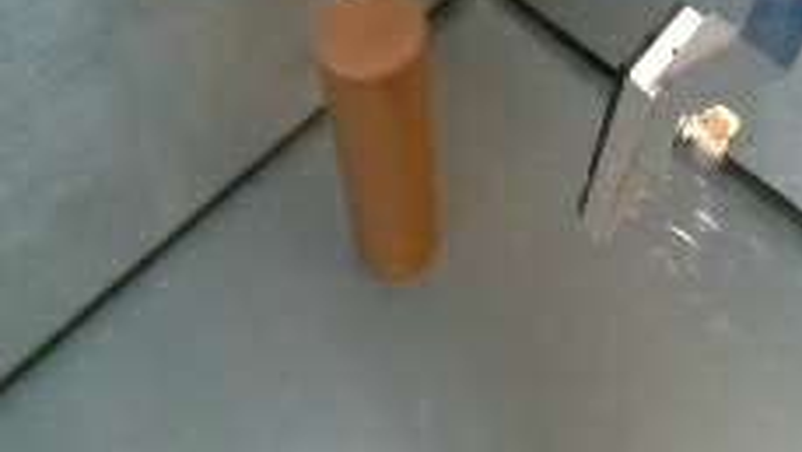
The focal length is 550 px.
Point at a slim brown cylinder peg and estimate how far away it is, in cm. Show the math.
Pixel: (372, 40)
Endpoints: (335, 132), (430, 127)
Apparent span = √((430 - 335)² + (132 - 127)²) = 95 px
Physical span ≈ 3.6 cm
Distance = focal length · physical span / apparent span = 550 · 3.6 / 95 = 20.8 cm
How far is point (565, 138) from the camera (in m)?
0.298
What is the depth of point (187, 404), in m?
0.235
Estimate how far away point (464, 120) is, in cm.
30.7
